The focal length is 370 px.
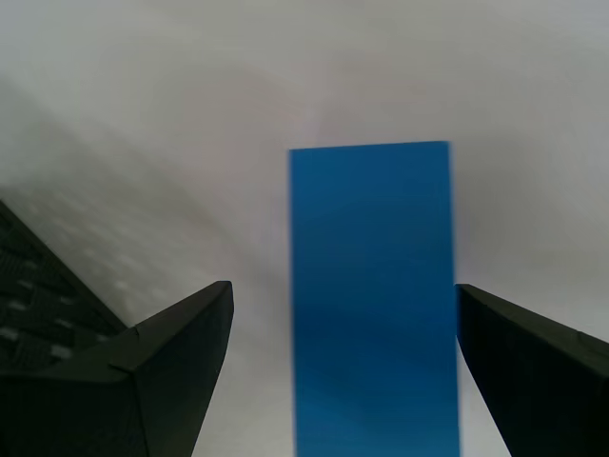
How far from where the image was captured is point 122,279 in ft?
0.485

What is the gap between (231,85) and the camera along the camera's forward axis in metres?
0.145

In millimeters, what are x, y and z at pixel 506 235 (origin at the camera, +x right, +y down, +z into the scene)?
(68, 2, 127)

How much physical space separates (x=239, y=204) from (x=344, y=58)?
6.8 cm

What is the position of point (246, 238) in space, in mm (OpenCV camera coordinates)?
(-25, 3, 141)

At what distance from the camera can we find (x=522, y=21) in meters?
0.130

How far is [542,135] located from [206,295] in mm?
123

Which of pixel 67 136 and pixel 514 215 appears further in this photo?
pixel 67 136

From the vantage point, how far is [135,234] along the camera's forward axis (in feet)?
0.486

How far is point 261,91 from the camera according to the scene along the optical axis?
0.469 feet

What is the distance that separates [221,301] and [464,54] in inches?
4.72

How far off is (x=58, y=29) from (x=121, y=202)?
8.3 cm

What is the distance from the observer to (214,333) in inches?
3.52

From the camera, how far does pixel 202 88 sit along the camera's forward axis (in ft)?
0.482

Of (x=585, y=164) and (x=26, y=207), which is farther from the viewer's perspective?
(x=26, y=207)

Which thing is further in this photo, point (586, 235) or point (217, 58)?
point (217, 58)

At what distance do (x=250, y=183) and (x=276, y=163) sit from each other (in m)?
0.013

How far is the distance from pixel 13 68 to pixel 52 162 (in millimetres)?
47

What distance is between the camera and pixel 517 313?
8.2 cm

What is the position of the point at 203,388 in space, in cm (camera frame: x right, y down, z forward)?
(-2.5, 3.7, 8.5)

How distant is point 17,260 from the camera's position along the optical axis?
12.3 centimetres
